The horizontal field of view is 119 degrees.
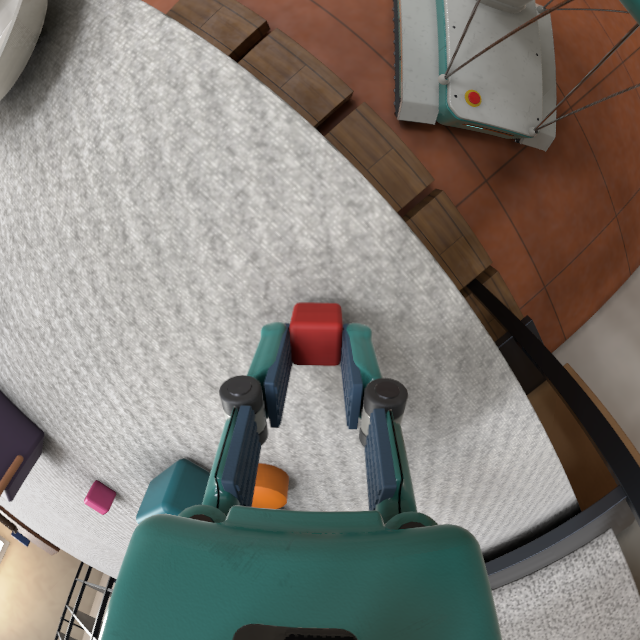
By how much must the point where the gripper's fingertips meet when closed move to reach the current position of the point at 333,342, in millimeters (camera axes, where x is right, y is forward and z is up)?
(8, 2, 9)

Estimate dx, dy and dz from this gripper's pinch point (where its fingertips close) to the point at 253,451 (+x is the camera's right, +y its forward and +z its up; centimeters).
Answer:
(-2.0, -4.2, -2.4)

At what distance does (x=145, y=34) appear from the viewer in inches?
3.61

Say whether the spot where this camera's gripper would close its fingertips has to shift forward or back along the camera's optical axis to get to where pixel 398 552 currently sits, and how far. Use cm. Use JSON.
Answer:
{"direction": "back", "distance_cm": 9.3}

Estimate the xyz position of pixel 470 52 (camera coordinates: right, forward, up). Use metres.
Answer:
(0.372, 0.488, 0.662)

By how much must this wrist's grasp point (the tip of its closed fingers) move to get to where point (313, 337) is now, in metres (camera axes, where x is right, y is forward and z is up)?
(-0.001, 0.001, 0.011)

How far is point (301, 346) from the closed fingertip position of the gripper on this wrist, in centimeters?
1.0

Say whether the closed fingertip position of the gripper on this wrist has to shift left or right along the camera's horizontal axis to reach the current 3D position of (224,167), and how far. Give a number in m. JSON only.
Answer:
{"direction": "left", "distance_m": 0.045}

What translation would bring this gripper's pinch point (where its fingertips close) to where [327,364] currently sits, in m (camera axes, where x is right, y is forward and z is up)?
(0.005, 0.009, -0.002)

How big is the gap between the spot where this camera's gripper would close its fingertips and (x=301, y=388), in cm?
6.8

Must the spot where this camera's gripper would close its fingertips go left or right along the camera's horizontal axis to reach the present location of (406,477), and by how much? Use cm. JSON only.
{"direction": "right", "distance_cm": 2.7}

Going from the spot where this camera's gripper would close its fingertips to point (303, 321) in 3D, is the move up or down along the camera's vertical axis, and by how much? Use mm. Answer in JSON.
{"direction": "up", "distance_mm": 18}

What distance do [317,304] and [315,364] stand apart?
29mm

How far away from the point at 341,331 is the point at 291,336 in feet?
0.074

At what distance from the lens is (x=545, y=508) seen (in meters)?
0.331

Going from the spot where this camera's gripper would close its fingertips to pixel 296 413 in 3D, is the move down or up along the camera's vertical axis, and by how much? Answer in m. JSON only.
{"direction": "down", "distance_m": 0.047}

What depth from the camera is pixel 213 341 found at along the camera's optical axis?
0.594ft

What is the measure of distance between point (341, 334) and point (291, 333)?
0.073 ft

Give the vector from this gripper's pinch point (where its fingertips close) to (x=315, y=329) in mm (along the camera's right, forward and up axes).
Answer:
(0, -1, 15)

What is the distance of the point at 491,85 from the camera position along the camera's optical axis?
0.527 metres
